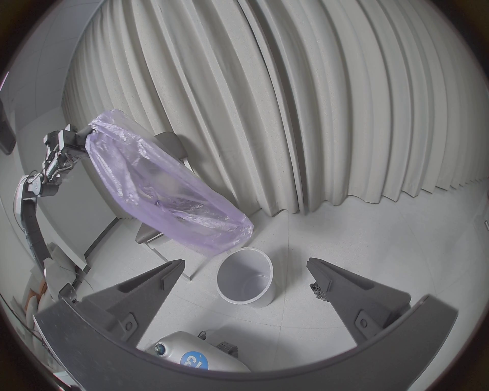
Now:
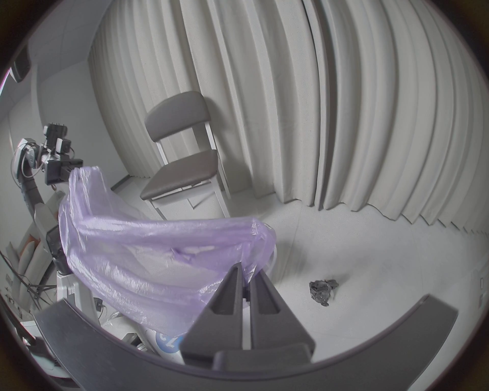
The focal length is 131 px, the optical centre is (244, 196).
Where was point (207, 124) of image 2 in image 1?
[185, 160]
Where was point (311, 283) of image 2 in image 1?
[311, 285]
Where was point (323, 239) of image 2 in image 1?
[315, 240]
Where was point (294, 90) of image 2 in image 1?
[256, 114]
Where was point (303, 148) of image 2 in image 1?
[276, 163]
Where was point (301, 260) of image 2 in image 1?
[299, 265]
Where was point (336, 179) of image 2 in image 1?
[313, 183]
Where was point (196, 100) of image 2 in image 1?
[171, 140]
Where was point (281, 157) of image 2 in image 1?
[258, 176]
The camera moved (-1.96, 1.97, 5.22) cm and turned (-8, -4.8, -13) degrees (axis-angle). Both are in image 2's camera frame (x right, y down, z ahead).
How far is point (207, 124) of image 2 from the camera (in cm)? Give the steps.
In image 1: (185, 160)
Lens distortion: too large to triangulate
Depth by eye ≈ 71.6 cm
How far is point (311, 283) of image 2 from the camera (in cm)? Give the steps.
In image 1: (311, 285)
Lens distortion: too large to triangulate
Depth by eye ≈ 35.2 cm
